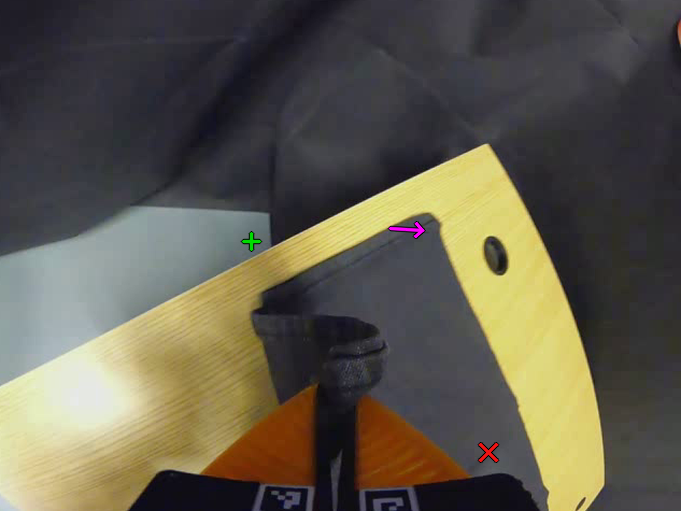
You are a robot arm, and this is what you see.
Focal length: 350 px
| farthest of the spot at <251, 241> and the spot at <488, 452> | The spot at <251, 241>. |
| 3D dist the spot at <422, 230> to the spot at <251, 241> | 33.8 in. |
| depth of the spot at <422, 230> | 14.3 in. |
